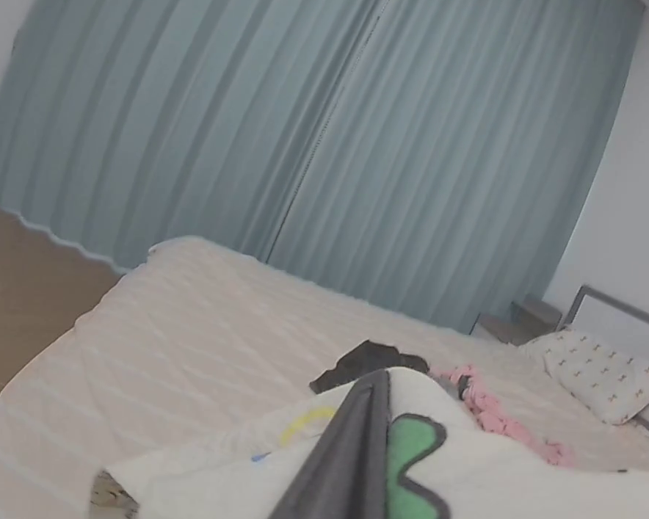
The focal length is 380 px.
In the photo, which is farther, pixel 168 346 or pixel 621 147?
pixel 621 147

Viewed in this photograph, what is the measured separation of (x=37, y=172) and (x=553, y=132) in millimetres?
2836

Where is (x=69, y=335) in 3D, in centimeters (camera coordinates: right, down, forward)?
(-50.0, 16.5, 69.9)

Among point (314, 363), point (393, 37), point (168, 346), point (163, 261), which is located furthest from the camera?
point (393, 37)

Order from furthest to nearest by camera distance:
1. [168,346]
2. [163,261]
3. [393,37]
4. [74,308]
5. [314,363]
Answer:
[393,37] > [74,308] > [163,261] > [314,363] > [168,346]

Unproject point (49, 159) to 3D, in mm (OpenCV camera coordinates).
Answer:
(-1404, -432, 1694)

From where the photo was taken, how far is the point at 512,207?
198.3 centimetres

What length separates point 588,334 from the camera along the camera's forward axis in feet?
5.482

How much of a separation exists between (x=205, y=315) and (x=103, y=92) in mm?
1343

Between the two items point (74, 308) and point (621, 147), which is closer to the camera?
point (74, 308)

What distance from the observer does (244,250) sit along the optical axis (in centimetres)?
189.3

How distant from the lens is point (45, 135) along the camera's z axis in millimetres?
1654

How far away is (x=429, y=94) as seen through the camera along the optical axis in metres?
1.755

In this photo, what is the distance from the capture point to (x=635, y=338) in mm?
1434

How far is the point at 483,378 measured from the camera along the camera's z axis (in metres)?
1.299

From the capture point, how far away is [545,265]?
2.127m

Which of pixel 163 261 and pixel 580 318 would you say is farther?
pixel 580 318

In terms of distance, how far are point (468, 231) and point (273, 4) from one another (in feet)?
5.116

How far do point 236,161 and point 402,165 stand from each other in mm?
820

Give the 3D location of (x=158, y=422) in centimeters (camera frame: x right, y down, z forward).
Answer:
(-27.1, 26.9, 60.0)

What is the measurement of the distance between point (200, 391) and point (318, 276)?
1276 mm

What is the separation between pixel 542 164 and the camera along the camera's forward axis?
1927mm

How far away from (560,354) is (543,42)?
5.636ft
